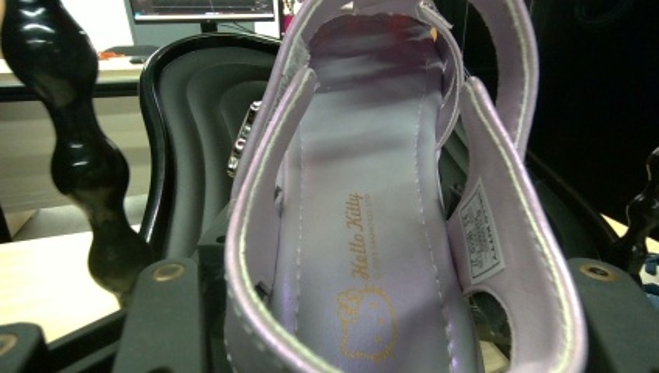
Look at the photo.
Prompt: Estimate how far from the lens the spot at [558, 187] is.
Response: about 23.5 cm

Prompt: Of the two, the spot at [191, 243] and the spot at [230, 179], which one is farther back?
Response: the spot at [230, 179]

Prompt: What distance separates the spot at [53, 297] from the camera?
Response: about 31.7 cm

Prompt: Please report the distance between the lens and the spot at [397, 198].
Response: about 9.3 cm

